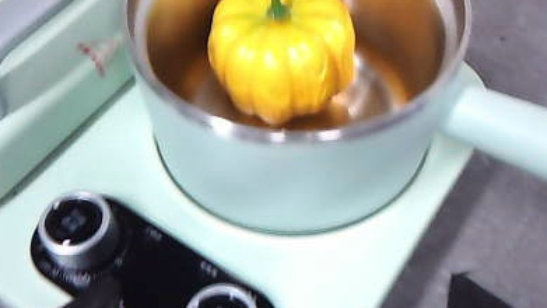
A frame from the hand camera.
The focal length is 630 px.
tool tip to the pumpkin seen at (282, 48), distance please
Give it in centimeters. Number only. 20.9
